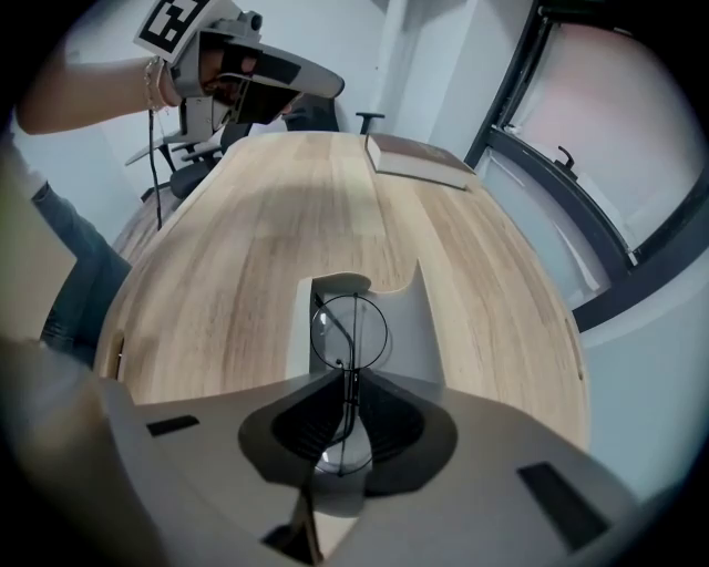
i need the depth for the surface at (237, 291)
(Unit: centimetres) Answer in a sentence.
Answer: The camera is 13.4 cm from the surface at (237, 291).
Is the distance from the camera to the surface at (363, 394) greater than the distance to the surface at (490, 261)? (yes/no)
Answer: no
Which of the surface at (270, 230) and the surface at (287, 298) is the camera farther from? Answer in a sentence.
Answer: That would be the surface at (270, 230).
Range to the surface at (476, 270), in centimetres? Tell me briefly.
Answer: Roughly 18.4 cm from the viewpoint.
